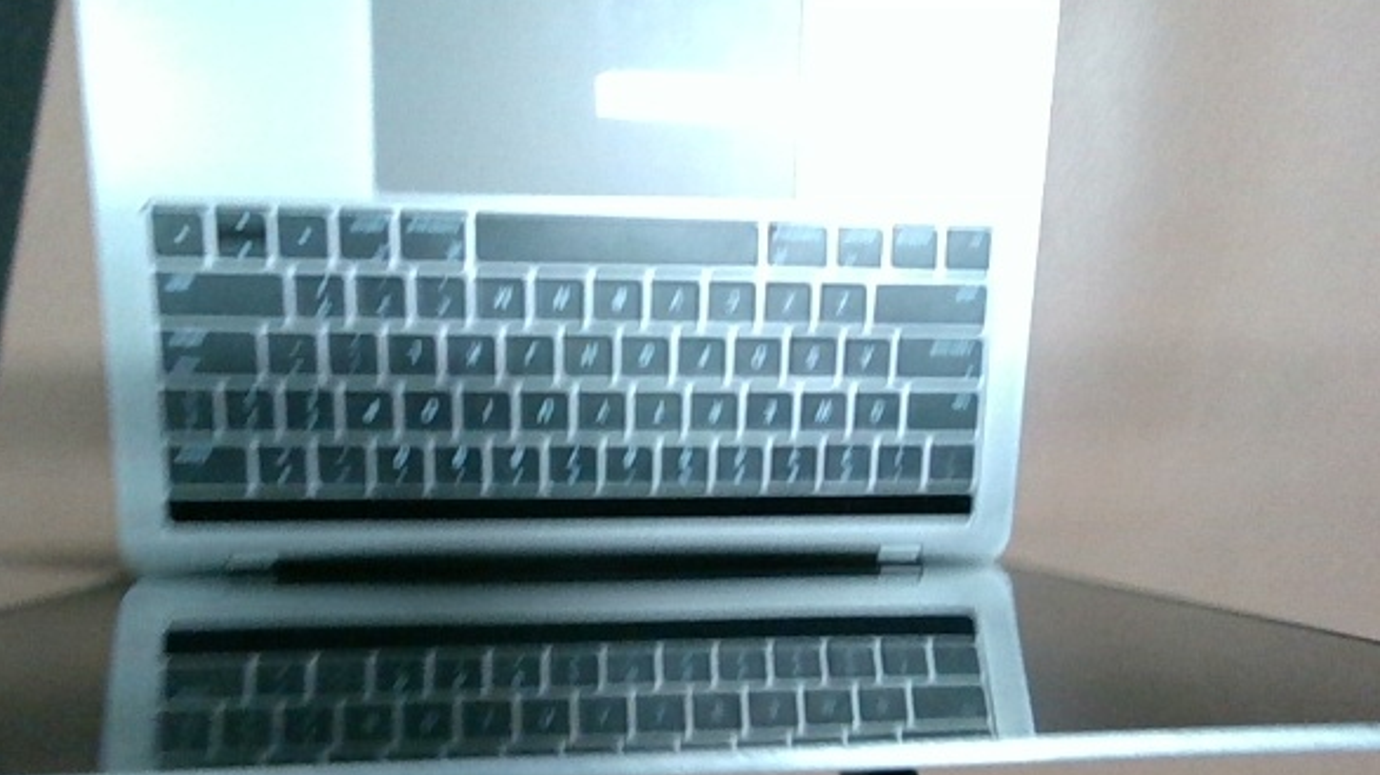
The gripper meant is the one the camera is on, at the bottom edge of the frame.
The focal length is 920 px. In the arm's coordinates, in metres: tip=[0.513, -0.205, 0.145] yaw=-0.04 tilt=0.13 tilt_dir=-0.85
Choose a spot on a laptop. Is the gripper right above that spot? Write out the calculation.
Laptop: at (566, 260)
Going straight down, the gripper lands at: (564, 503)
Error right in the image ≈ 0.003 m
Error up in the image ≈ 0.080 m
Image right, in the arm's axes = (cos(yaw), sin(yaw)) = (cos(-0.04), sin(-0.04)) = (0.999, -0.040)
Image up, in the arm's axes = (-sin(yaw), cos(yaw)) = (0.040, 0.999)
Move = error right × image right + error up × image up = 0.003 × (0.999, -0.040) + 0.080 × (0.040, 0.999) = (0.006, 0.080) m
Target = tip + move = (0.513, -0.205) + (0.006, 0.080) = (0.519, -0.125) m
Length of the move = √(0.006² + 0.080²) = 0.080 m
Lined up (within 0.02 m)? 0.080 ≥ 0.02, so no
